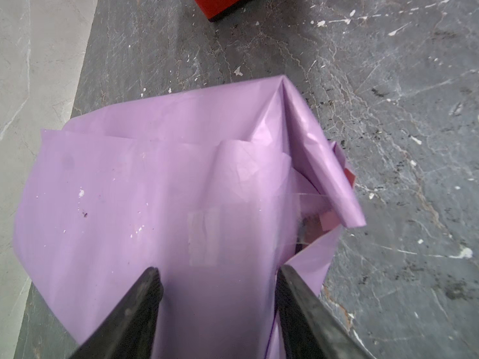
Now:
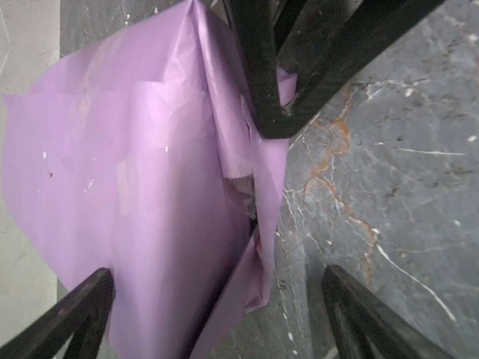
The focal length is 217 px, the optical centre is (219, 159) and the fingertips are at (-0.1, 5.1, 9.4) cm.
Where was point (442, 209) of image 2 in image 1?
[403, 300]
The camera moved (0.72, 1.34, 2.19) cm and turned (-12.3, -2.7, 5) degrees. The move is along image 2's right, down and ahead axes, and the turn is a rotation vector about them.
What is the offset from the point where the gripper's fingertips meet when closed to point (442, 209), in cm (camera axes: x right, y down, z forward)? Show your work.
Same point in image 1: (403, 300)
Lens distortion: small
Without the rotation = (403, 300) rotated by (12.3, 2.7, -5) degrees = (411, 230)
Shift in x = 411 - 442 = -31 px
Pixels from centre = 411 - 219 = 192 px
Depth = (focal length * move right - pixels from centre * move ahead) / shift = (217 * 0.72 - 192 * 2.19) / (-31) = (156.24 - 420.48) / (-31) = -264.24 / (-31) = 8.5 cm
Right of the camera ≈ 8.8 cm
Down from the camera ≈ 1.8 cm
From the fingertips = (right, down, depth) - fingertips = (8.8, 1.8, 8.5) - (-0.1, 5.1, 9.4) = (8.9, -3.3, -0.9) cm
Would the fingertips close on that exact spot? no
